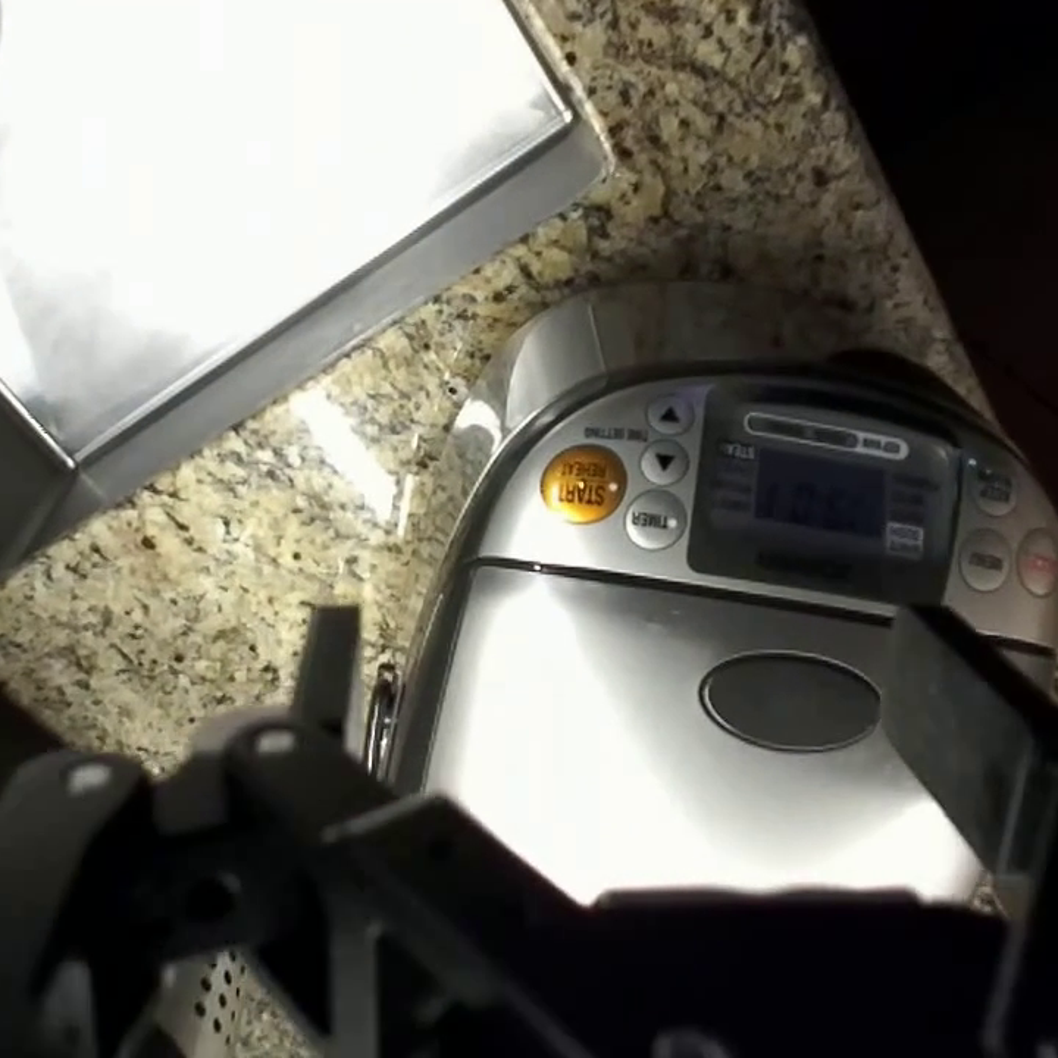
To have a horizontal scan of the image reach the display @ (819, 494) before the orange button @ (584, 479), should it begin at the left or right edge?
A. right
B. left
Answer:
A
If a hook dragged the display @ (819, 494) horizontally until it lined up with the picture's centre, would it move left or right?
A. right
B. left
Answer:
B
